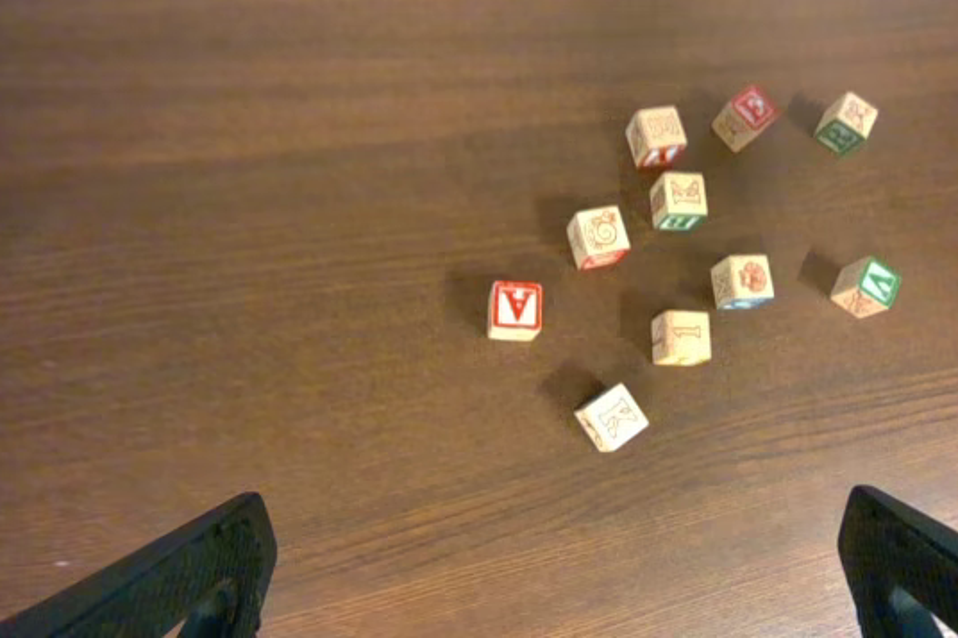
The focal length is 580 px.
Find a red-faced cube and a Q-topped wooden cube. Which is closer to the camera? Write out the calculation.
Red-faced cube: at (517, 297), depth ≈ 35.8 cm
Q-topped wooden cube: at (656, 136), depth ≈ 41.0 cm
Compare the depths: 35.8 < 41.0
Closer to the camera: red-faced cube
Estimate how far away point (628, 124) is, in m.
0.445
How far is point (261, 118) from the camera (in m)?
0.385
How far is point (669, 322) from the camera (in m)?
0.377
